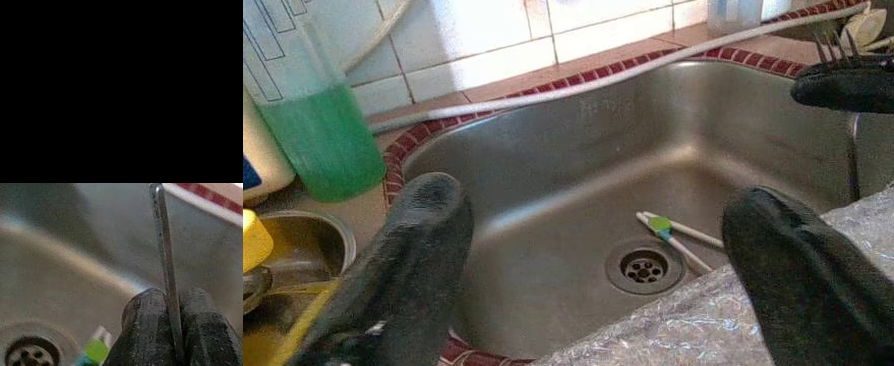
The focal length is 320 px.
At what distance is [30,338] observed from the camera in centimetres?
31.2

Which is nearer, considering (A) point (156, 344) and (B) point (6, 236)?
(A) point (156, 344)

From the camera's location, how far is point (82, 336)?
1.078 feet

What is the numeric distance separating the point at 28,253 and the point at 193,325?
345mm

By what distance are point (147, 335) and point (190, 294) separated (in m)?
0.021

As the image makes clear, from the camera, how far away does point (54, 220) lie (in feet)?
1.243

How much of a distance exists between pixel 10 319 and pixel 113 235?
5.51 inches

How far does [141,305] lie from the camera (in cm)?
8.0

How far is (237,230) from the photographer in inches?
11.81

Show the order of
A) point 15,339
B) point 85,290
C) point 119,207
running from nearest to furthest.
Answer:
point 15,339 < point 119,207 < point 85,290

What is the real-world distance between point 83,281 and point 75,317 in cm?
5.4

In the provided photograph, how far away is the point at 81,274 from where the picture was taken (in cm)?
38.4

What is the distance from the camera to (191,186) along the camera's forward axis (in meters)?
0.323

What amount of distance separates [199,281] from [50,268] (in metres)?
0.175

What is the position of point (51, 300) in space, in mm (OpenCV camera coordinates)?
(-76, 29, 354)

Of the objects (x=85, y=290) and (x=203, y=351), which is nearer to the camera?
(x=203, y=351)

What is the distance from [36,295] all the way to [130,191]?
152 mm

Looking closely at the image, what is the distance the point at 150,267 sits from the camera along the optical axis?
1.176 ft

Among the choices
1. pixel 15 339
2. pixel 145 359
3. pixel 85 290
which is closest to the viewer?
pixel 145 359

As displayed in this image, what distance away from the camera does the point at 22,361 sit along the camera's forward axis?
0.294m

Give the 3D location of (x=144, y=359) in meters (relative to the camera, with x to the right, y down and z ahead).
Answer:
(0.005, 0.017, 0.062)

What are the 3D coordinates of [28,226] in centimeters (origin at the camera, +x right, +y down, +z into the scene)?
(-11.2, -5.9, 39.1)
